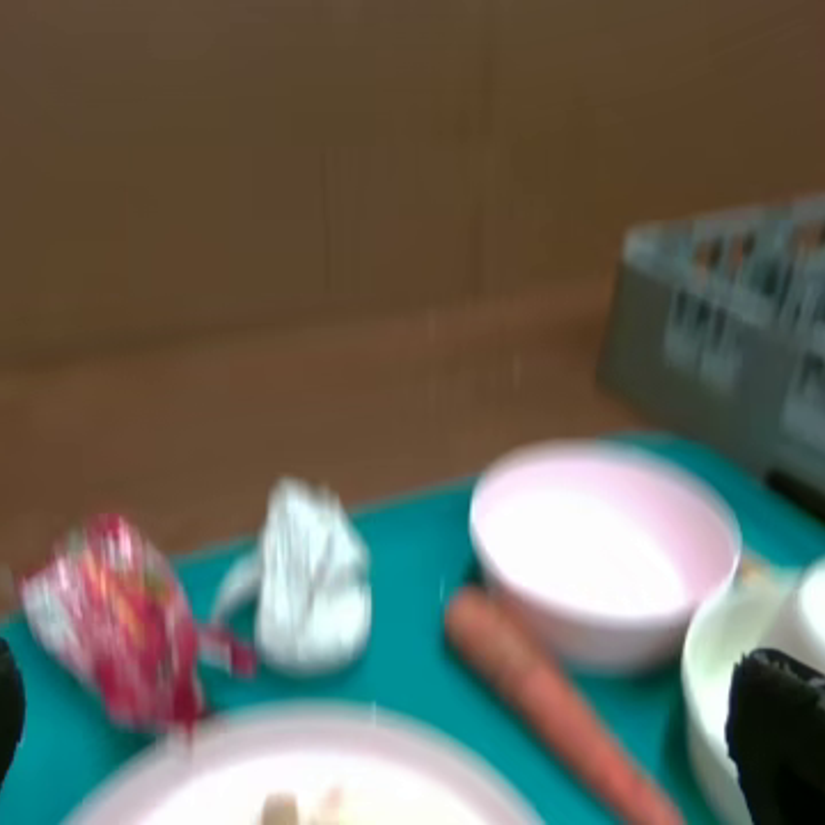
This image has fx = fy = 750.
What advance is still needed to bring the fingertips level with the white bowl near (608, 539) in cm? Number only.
24.4
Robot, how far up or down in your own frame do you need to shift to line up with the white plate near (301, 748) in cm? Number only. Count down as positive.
+17.2
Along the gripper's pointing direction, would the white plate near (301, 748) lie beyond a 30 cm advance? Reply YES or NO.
NO.
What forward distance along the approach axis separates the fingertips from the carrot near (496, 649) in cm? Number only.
16.7
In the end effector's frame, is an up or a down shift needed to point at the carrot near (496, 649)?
down
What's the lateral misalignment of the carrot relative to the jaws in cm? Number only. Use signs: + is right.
+5.0
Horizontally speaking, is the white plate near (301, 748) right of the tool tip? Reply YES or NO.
NO.
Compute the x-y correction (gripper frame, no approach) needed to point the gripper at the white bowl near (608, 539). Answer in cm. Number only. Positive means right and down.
[+11.8, +15.3]
